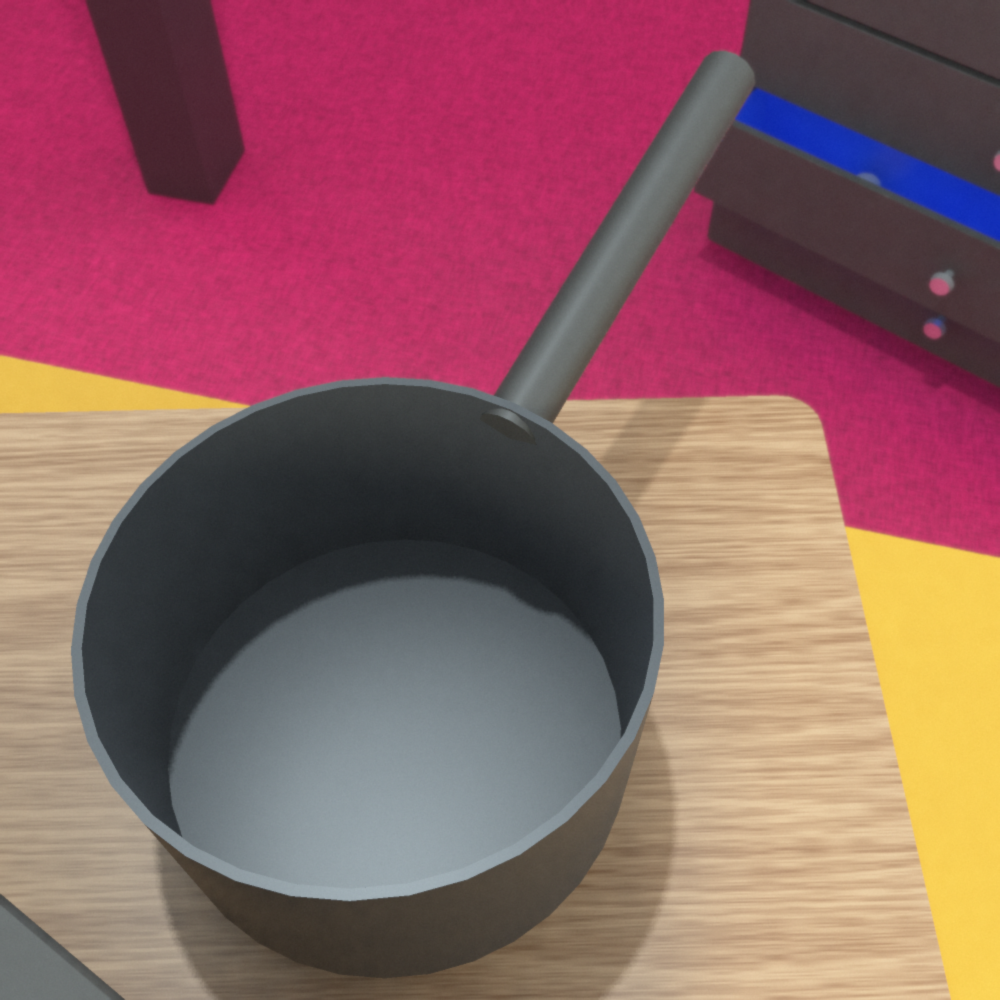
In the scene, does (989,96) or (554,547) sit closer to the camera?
(554,547)

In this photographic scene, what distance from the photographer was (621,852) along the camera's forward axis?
0.395 meters

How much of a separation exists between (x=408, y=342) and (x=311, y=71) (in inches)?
25.25

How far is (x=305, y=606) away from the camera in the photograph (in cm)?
44.5

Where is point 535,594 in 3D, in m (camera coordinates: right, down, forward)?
(0.013, 0.036, 0.447)

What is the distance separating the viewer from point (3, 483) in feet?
1.585

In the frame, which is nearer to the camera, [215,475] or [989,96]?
[215,475]

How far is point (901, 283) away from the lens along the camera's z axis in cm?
147.9

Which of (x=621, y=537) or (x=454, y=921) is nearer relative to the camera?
(x=454, y=921)

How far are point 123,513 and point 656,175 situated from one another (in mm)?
215

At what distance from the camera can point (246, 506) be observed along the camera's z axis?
412mm

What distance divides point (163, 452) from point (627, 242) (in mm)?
214

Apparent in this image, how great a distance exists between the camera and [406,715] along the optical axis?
0.419 metres

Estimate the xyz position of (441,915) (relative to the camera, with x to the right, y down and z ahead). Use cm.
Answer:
(-1.6, 11.2, 31.8)

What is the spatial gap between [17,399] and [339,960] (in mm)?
289

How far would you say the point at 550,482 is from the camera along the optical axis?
0.396m

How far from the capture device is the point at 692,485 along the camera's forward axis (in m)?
0.480
